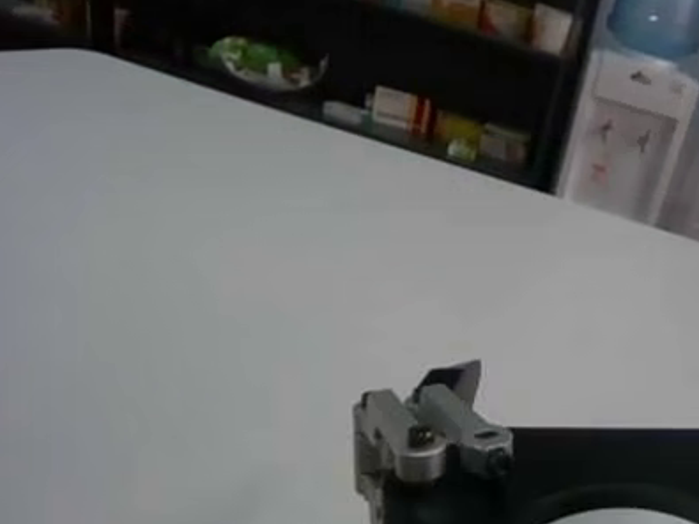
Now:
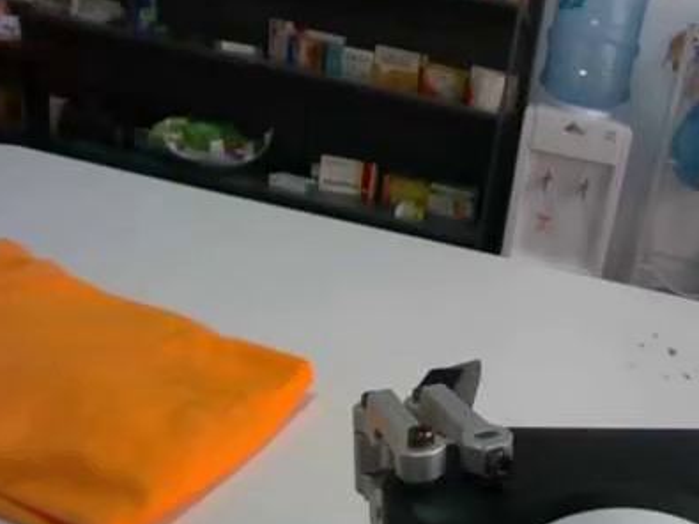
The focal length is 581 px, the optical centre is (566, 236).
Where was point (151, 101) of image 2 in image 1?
[211, 19]
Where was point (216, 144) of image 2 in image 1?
[274, 67]
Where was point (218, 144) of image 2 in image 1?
[276, 67]
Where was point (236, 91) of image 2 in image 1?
[294, 14]
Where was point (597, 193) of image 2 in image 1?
[656, 147]
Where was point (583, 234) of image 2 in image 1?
[637, 188]
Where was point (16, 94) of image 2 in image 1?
[82, 3]
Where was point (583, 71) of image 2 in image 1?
[653, 17]
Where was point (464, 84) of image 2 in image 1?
[527, 22]
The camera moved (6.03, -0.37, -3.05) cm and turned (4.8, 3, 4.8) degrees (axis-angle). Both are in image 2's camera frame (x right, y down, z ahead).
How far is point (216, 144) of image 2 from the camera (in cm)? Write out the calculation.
Match in image 1: (274, 67)
Lens distortion: small
With the camera's turn undone = (274, 67) rotated by (-4.8, -3, -4.8) degrees = (230, 141)
Disparity in x = 230 - 216 = 14 px
Pixels from centre = 230 - 566 = -336 px
Depth = (focal length × move right - pixels from centre × move ahead) / disparity = (581 × 6.03 - (-336) × (-3.05)) / 14 = (3503.43 - 1024.8) / 14 = 2478.63 / 14 = 177.0 cm
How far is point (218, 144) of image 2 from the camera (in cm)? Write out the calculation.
Match in image 1: (276, 67)
Lens distortion: small
With the camera's turn undone = (276, 67) rotated by (-4.8, -3, -4.8) degrees = (232, 141)
Disparity in x = 232 - 218 = 14 px
Pixels from centre = 232 - 566 = -334 px
Depth = (focal length × move right - pixels from centre × move ahead) / disparity = (581 × 6.03 - (-334) × (-3.05)) / 14 = (3503.43 - 1018.7) / 14 = 2484.73 / 14 = 177.5 cm
